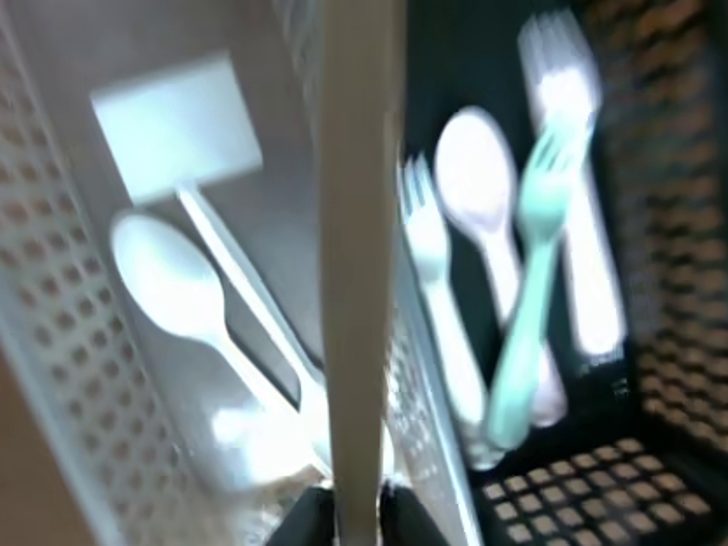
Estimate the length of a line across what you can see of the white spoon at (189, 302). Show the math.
Actual size: about 12.0 cm
Opposite edges: (117, 219), (290, 417)
Apparent size = sqrt((290 - 117)^2 + (417 - 219)^2) = 263 px
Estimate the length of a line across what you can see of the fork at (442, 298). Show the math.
Actual size: about 15.3 cm
Opposite edges: (408, 162), (485, 467)
Apparent size = sqrt((485 - 408)^2 + (467 - 162)^2) = 315 px
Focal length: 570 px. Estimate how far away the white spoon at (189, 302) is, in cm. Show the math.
Distance from the camera = focal length * actual size / apparent size = 570 * 12.0 / 263 = 26.0 cm
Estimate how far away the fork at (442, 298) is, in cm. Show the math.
Distance from the camera = focal length * actual size / apparent size = 570 * 15.3 / 315 = 27.7 cm
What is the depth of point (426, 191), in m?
0.25
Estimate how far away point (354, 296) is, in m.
0.07
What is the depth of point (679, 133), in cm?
21.6
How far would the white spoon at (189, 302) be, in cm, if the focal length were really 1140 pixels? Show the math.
Distance from the camera = focal length * actual size / apparent size = 1140 * 12.0 / 263 = 52.0 cm
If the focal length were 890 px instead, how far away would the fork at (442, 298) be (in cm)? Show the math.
Distance from the camera = focal length * actual size / apparent size = 890 * 15.3 / 315 = 43.2 cm
